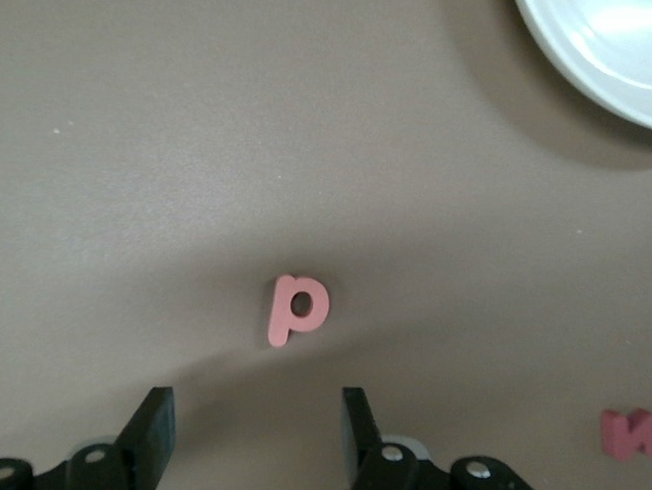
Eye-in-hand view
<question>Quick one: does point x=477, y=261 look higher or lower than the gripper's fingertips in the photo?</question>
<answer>Point x=477, y=261 is higher in the photo.</answer>
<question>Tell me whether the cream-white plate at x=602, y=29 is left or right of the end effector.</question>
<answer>Right, as far as I can tell.</answer>
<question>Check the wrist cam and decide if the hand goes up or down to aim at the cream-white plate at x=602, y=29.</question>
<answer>It's up.</answer>
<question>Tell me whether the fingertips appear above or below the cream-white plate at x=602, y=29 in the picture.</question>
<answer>In the picture, the fingertips are below the cream-white plate at x=602, y=29.</answer>
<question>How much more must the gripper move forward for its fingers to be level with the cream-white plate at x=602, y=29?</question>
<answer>I'd say 76 mm.</answer>
